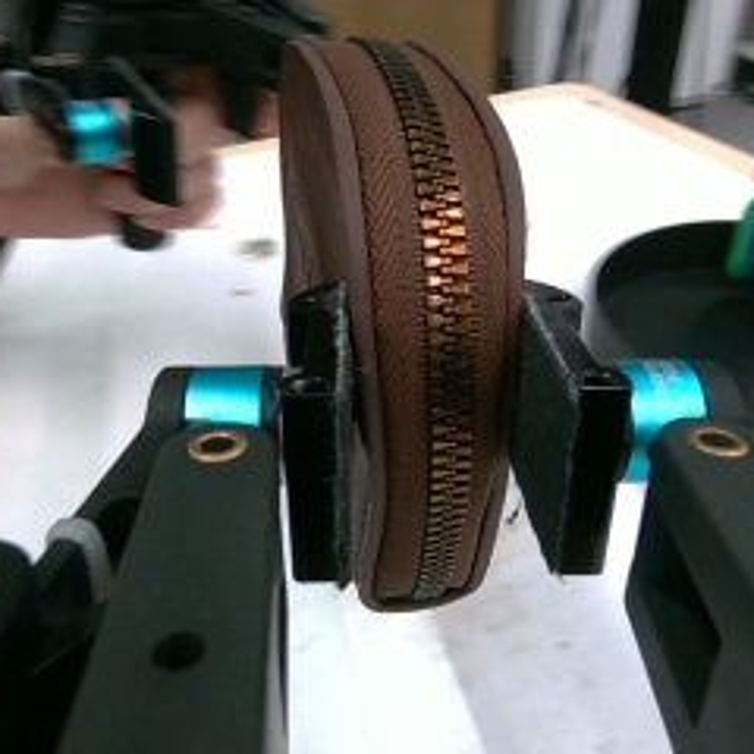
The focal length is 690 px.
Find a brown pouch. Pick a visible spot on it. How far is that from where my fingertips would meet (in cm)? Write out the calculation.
Where the fingertips would meet: pixel (427, 416), depth ~ 11.2 cm
Brown pouch: pixel (400, 161), depth ~ 9.9 cm
Ahead = object depth - fingertip depth = 9.9 - 11.2 = -1.3 cm
Right of the fingertips ~ -0.5 cm
Down from the fingertips ~ -3.8 cm
Distance = sqrt(ahead**2 + right**2 + down**2) = sqrt((-1.3)**2 + (-0.5)**2 + (-3.8)**2) = 4.0 cm
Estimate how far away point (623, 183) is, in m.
0.48
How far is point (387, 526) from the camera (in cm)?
10.9
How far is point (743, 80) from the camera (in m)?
2.51
